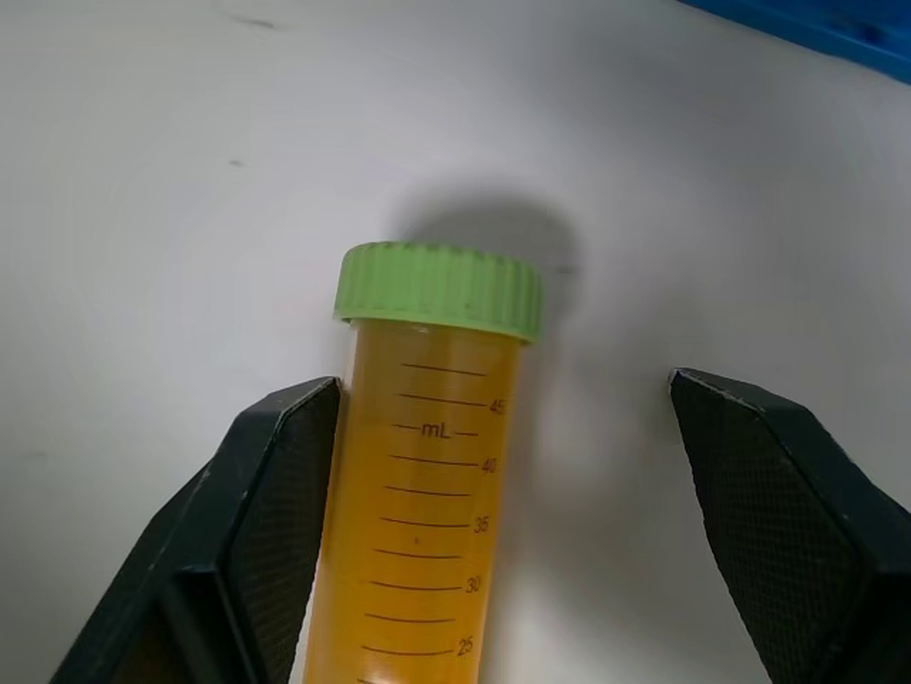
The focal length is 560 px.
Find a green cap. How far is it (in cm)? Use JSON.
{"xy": [437, 289], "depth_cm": 9.0}
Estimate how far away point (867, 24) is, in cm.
11.4
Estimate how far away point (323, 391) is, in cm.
9.1
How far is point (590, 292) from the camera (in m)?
0.11
